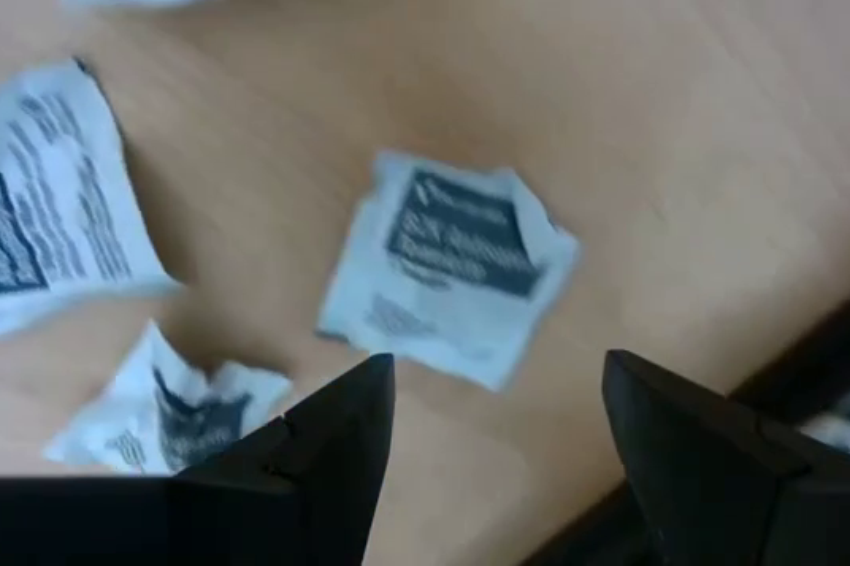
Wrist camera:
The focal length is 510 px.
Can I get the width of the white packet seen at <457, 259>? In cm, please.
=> My estimate is 5.0 centimetres.
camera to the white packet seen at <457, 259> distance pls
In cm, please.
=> The depth is 11.3 centimetres.
